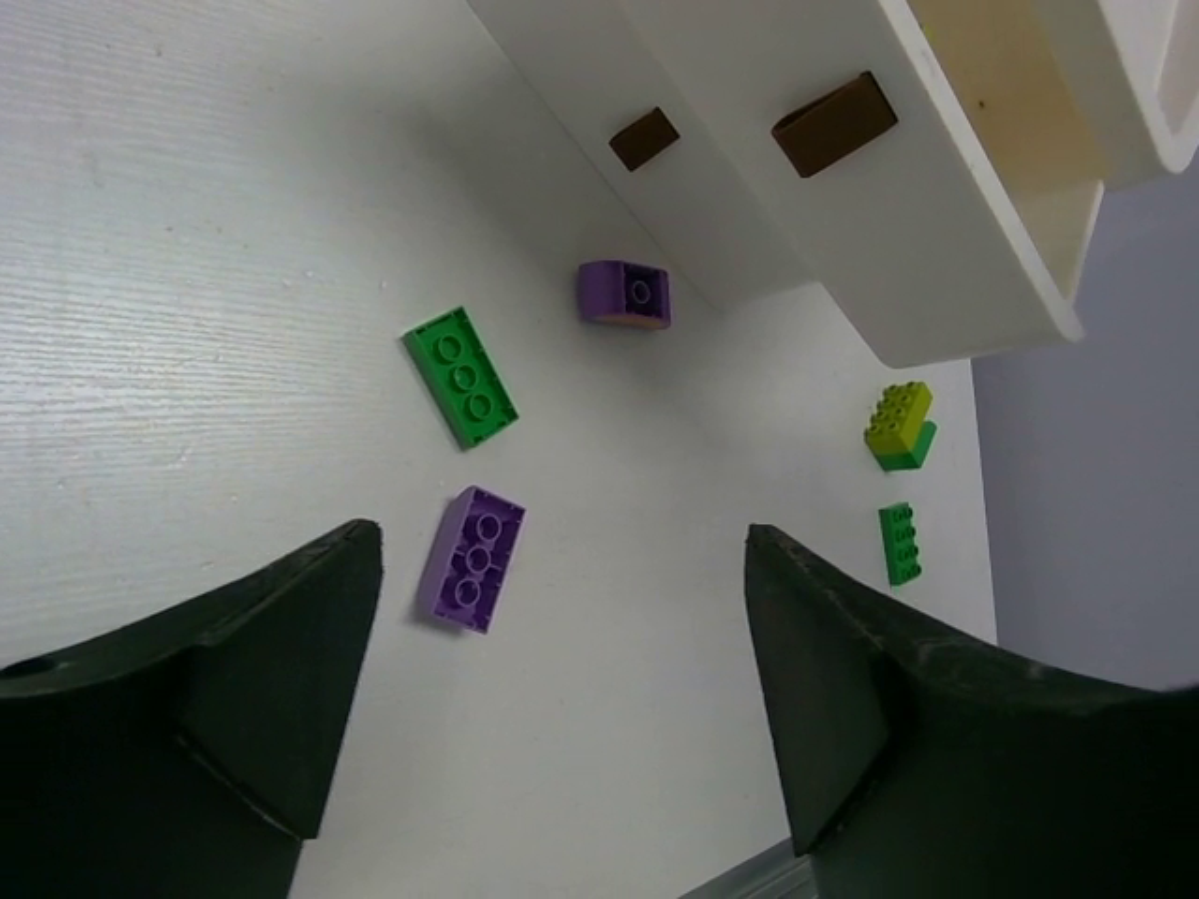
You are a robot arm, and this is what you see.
Q1. If the yellow-green lego near (892, 435) and the purple brick near (480, 525) swapped places, would the yellow-green lego near (892, 435) end up farther left in the picture?
[a] yes
[b] no
A1. a

Q2. If the purple brick near (480, 525) started tipping sideways toward the yellow-green lego near (892, 435), which side of the purple brick near (480, 525), left or right as the camera sees it, would need a brace?
[a] left
[b] right
A2. b

